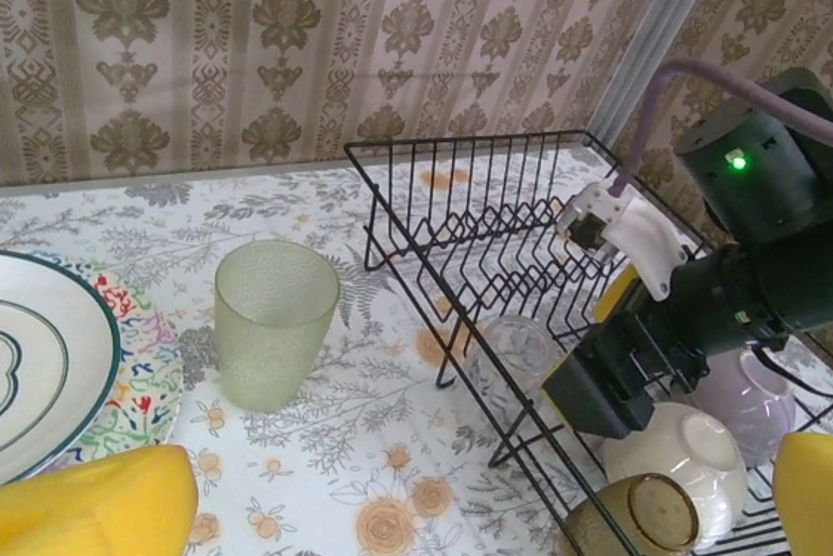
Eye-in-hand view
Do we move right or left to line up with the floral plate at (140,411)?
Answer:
left
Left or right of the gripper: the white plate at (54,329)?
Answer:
left
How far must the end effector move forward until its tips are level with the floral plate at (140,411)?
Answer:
about 22.9 cm
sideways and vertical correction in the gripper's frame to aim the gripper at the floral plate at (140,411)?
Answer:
22.3 cm left, then 18.9 cm down
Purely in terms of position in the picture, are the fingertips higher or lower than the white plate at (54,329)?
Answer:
lower
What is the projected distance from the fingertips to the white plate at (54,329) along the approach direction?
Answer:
about 26.5 cm
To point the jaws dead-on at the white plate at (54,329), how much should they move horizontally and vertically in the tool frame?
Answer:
29.2 cm left, then 14.8 cm down
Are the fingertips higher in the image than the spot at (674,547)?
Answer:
yes
